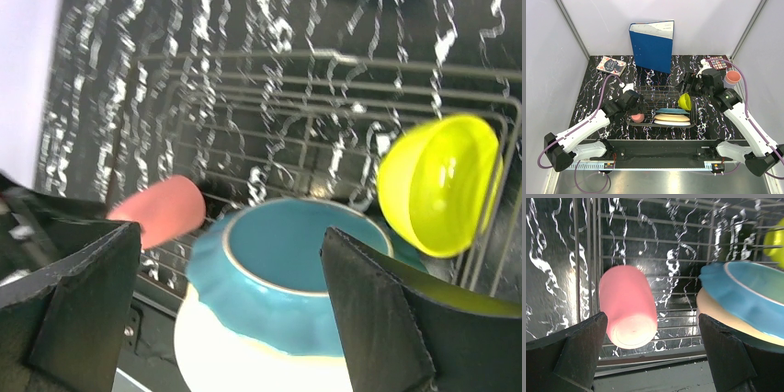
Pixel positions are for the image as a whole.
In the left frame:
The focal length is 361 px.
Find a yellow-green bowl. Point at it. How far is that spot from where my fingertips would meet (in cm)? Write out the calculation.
Where the fingertips would meet: pixel (227, 233), depth ≈ 14.9 cm
Yellow-green bowl: pixel (438, 182), depth ≈ 31.2 cm
Forward = object depth - fingertip depth = 31.2 - 14.9 = 16.3 cm
Right of the fingertips ≈ 18.2 cm
Down from the fingertips ≈ -2.2 cm
Straight-line distance = √(forward² + right² + down²) = √(16.3² + 18.2² + (-2.2)²) = 24.5 cm
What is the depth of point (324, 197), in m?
0.416
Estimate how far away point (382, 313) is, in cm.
8.8
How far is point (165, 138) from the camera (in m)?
0.557
